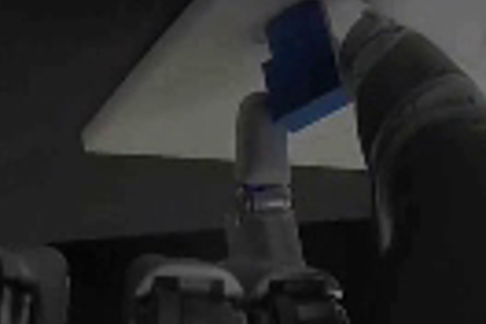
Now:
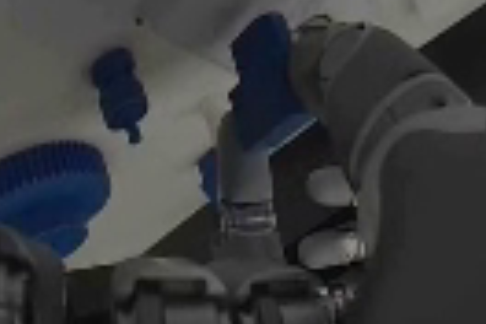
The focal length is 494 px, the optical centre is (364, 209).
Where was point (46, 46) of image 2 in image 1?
out of view
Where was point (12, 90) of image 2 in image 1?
out of view
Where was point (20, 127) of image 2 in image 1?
out of view
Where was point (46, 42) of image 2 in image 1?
out of view
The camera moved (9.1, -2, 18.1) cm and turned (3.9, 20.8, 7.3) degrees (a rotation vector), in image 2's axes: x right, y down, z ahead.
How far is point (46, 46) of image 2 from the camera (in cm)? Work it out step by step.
Match in image 1: out of view, so can't triangulate
Depth by eye ~ 10.9 cm
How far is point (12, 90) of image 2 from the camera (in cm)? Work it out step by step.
Match in image 1: out of view, so can't triangulate
Depth by eye ~ 11.3 cm
